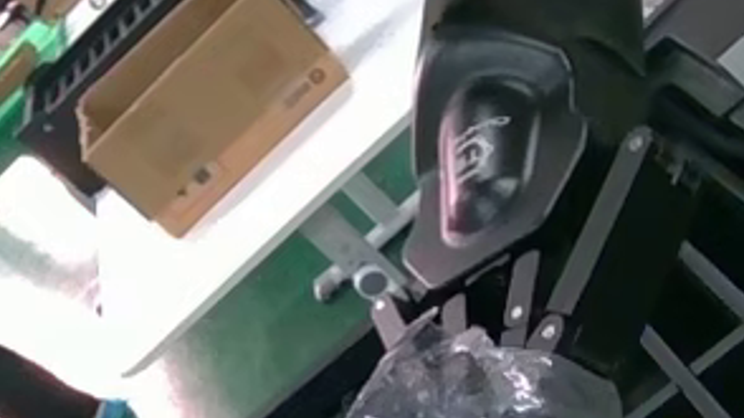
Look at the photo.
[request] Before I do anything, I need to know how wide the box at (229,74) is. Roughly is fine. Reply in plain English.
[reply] 30 cm
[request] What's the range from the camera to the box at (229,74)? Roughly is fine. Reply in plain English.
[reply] Roughly 117 cm.
